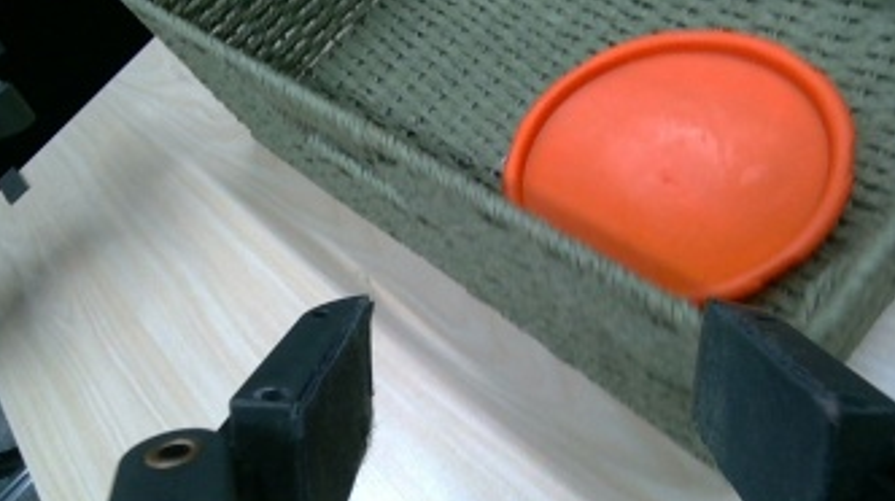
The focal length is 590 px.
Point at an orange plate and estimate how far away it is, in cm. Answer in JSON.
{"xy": [680, 154], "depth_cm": 26.9}
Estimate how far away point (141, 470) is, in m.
0.064
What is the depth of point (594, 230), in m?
0.266
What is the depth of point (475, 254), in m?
0.220
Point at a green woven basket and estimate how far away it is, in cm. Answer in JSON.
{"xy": [378, 71], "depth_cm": 39.4}
